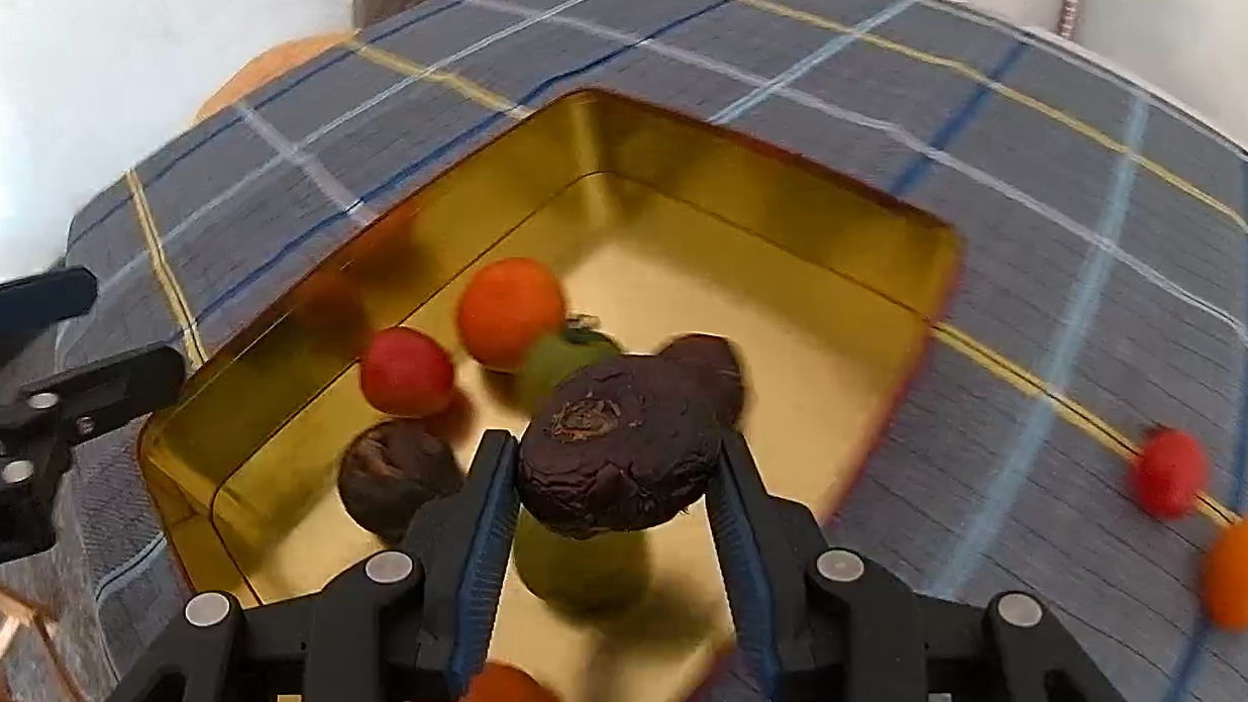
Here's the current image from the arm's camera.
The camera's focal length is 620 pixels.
- If this photo were rotated 180 degrees, which would then sit nearer the bottom edge, the dark brown fruit at pixel (623, 444) or the orange fruit at pixel (511, 303)?
- the orange fruit
- If one person said the red fruit at pixel (404, 368) is left of the dark brown fruit at pixel (623, 444) and another said the dark brown fruit at pixel (623, 444) is left of the red fruit at pixel (404, 368), which claim would be wrong, the first claim or the second claim?
- the second claim
- Suppose this photo were printed on window glass so it reads correctly from indoors. Seen from outdoors, is the dark brown fruit at pixel (623, 444) to the left or right of the red fruit at pixel (404, 368)?
- left
